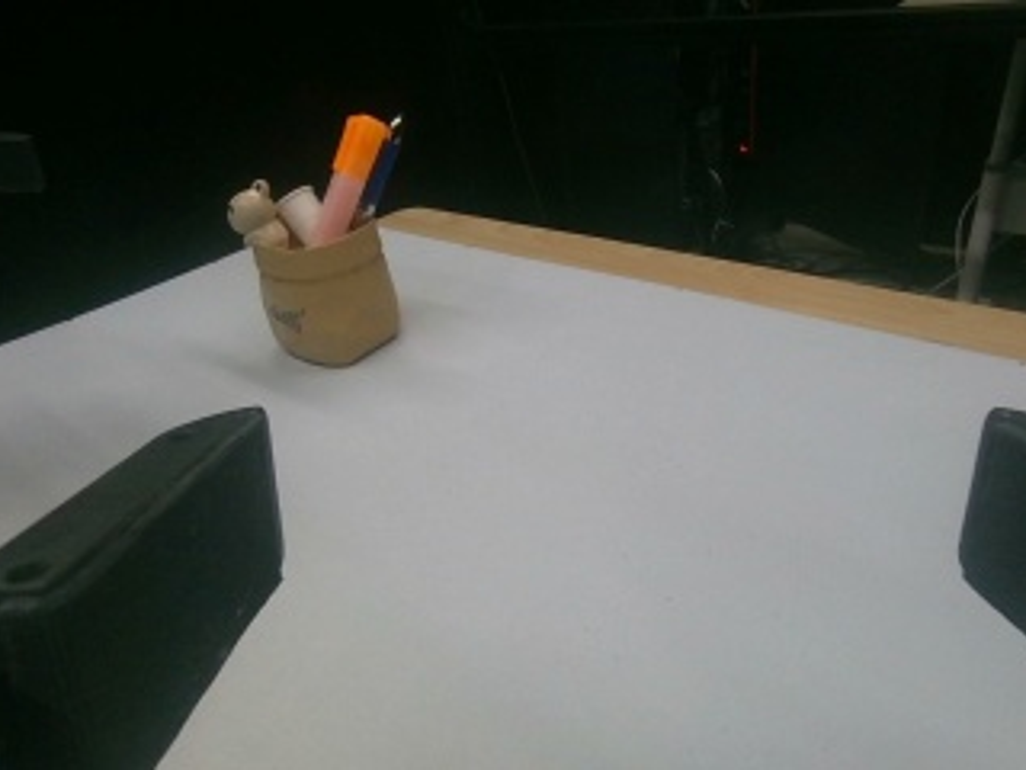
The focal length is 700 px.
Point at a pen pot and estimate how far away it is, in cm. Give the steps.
Pixel: (328, 287)
Opposite edges: (268, 311), (393, 286)
Span in the image = sqrt((393 - 268)^2 + (311 - 286)^2) = 127 px
Actual span: about 7.6 cm
Depth = focal length * actual span / span in the image = 700 * 7.6 / 127 = 41.9 cm
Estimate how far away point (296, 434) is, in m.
0.367
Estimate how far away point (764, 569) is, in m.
0.257
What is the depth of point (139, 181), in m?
0.882
